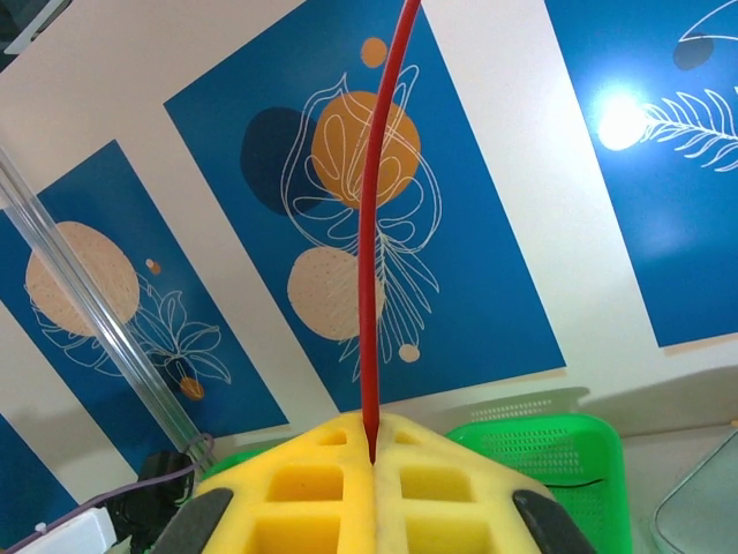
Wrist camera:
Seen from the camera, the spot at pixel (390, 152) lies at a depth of 62.6 cm.
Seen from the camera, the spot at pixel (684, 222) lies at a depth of 54.9 cm.
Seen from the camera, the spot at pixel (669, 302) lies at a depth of 59.4 cm.
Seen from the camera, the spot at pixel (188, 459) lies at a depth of 72.1 cm.
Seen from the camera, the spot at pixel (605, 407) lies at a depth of 68.8 cm.
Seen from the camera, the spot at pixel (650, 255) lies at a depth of 57.6 cm.
